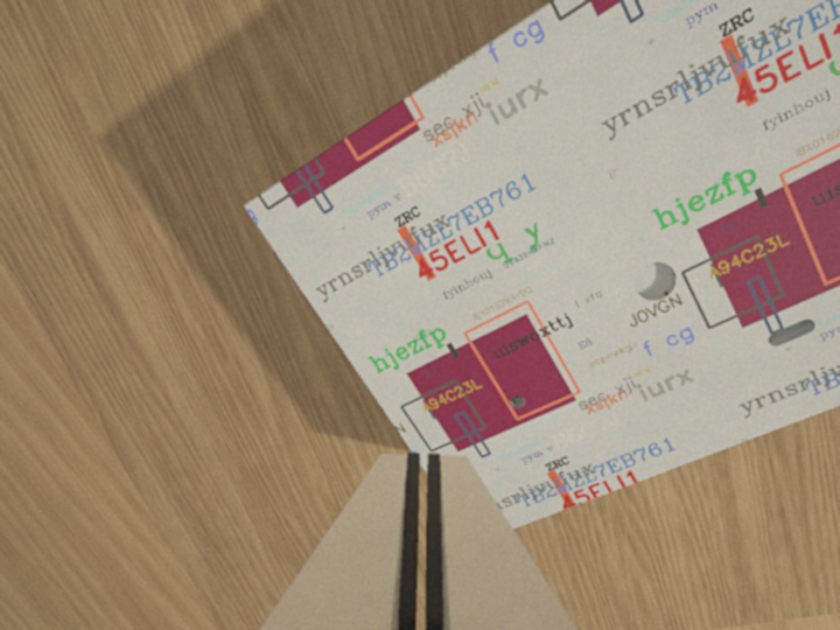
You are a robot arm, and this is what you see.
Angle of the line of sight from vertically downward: 23°
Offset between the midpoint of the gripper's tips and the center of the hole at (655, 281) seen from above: 2 inches
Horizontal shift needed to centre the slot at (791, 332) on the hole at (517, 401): 3 inches
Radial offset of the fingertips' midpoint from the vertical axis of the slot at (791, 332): 4 inches
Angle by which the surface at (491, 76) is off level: 0°
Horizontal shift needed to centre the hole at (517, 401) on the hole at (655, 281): 2 inches
